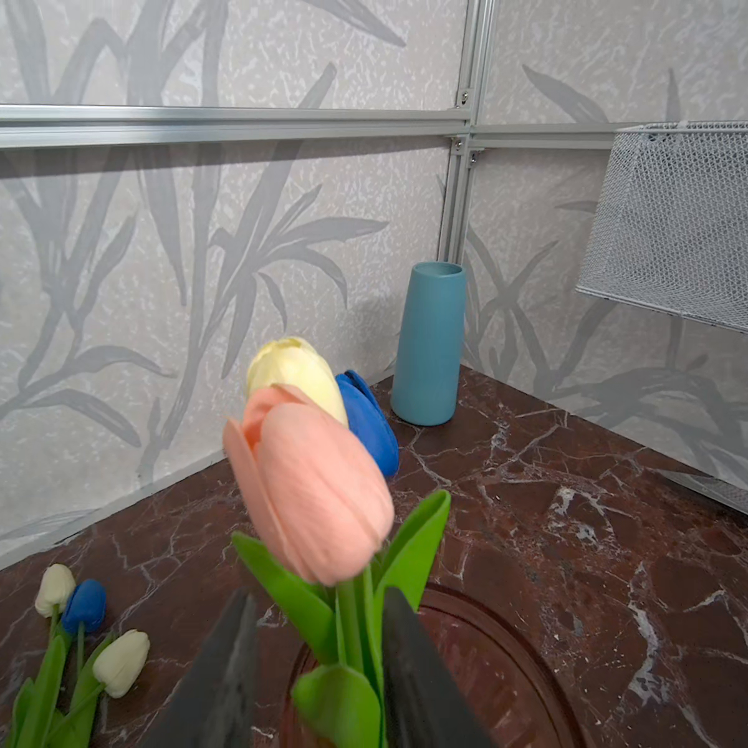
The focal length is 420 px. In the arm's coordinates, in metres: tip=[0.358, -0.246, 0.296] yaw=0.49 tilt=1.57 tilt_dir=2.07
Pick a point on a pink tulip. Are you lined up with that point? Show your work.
Pink tulip: at (309, 493)
Where the gripper would land if it went straight down: below the image
Error right in the image ≈ -0.001 m
Error up in the image ≈ 0.012 m
Image right, in the arm's axes = (cos(yaw), sin(yaw)) = (cos(0.49), sin(0.49)) = (0.882, 0.471)
Image up, in the arm's axes = (-sin(yaw), cos(yaw)) = (-0.471, 0.882)
Move = error right * image right + error up * image up = -0.001 * (0.882, 0.471) + 0.012 * (-0.471, 0.882) = (-0.007, 0.010) m
Goal = tip + move = (0.358, -0.246) + (-0.007, 0.010) = (0.351, -0.236) m
Distance to move = sqrt((-0.007)^2 + 0.010^2) = 0.012 m
Lined up (within 0.02 m)? 0.012 < 0.02, so yes
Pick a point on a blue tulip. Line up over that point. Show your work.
Blue tulip: at (368, 420)
Where the gripper would land if it went straight down: below the image
Error right in the image ≈ 0.021 m
Error up in the image ≈ 0.071 m
Image right, in the arm's axes = (cos(yaw), sin(yaw)) = (cos(0.49), sin(0.49)) = (0.882, 0.471)
Image up, in the arm's axes = (-sin(yaw), cos(yaw)) = (-0.471, 0.882)
Move = error right * image right + error up * image up = 0.021 * (0.882, 0.471) + 0.071 * (-0.471, 0.882) = (-0.015, 0.073) m
Goal = tip + move = (0.358, -0.246) + (-0.015, 0.073) = (0.343, -0.173) m
Distance to move = sqrt((-0.015)^2 + 0.073^2) = 0.075 m
Already lined up (within 0.02 m)? 0.075 >= 0.02, so no
